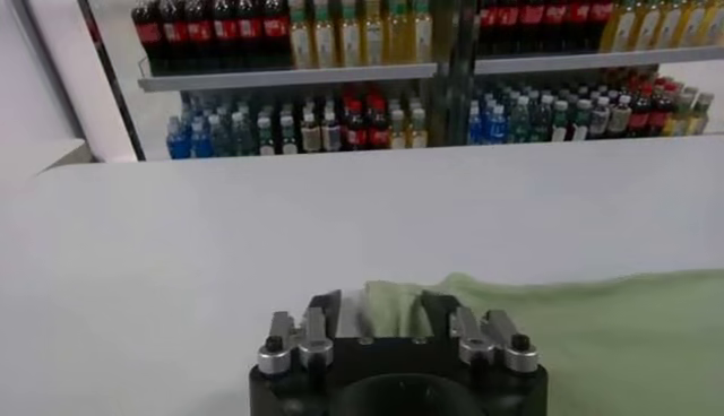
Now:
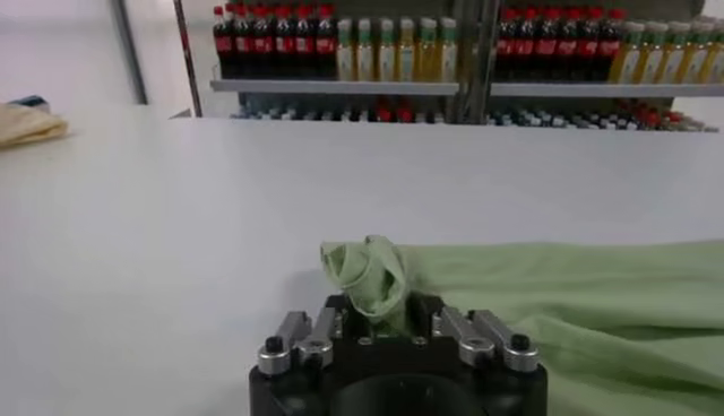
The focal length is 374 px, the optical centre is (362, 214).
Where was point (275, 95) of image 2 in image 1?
[222, 90]
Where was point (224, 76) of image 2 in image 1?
[155, 72]
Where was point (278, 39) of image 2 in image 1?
[217, 22]
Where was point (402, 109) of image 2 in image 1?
[372, 96]
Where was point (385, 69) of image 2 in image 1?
[349, 51]
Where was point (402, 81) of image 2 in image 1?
[370, 65]
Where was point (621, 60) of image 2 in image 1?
[615, 24]
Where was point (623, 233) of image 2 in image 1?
out of view
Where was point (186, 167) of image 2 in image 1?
[44, 299]
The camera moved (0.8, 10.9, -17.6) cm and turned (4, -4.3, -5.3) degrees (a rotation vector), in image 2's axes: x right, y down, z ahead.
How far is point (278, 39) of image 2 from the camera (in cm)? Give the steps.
Match in image 1: (217, 22)
Lens distortion: small
Corrected for the turn = (217, 22) rotated by (-4, 4.3, 5.3) degrees = (269, 47)
Disparity in x = 269 − 278 = -9 px, too small to triangulate
Depth by eye ≈ 129.2 cm
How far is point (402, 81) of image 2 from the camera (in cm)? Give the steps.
Match in image 1: (370, 65)
Lens distortion: small
Corrected for the turn = (370, 65) rotated by (-4, 4.3, 5.3) degrees = (410, 96)
Disparity in y = 96 − 81 = 15 px
Pixels from centre = 96 − 214 = -118 px
Depth = (focal length × move down − pixels from centre × move ahead) / disparity = (374 × 10.9 − (-118) × (-17.6)) / 15 = (4076.6 − 2076.8) / 15 = 1999.8 / 15 = 133.3 cm
